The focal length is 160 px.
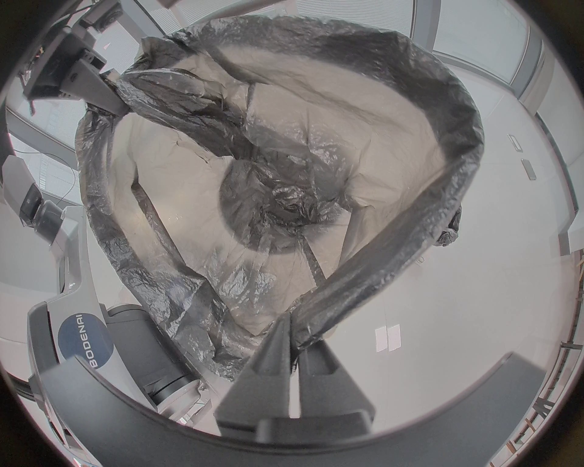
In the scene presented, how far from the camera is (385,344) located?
1.079ft

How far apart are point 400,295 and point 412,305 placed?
47 mm

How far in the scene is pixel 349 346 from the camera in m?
0.35

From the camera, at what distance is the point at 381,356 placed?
0.32m

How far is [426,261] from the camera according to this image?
345mm

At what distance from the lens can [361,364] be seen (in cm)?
33.1

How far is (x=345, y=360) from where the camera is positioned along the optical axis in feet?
1.13

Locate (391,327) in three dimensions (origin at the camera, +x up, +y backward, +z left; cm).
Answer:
(-25.0, -33.5, -26.6)

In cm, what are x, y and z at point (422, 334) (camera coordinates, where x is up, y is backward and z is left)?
(-27.7, -30.7, -35.9)

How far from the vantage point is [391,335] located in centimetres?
33.0

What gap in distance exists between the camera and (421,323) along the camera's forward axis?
0.32 meters

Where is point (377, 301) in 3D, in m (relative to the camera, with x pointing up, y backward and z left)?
(-0.178, -0.363, -0.227)

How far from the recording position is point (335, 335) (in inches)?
14.68
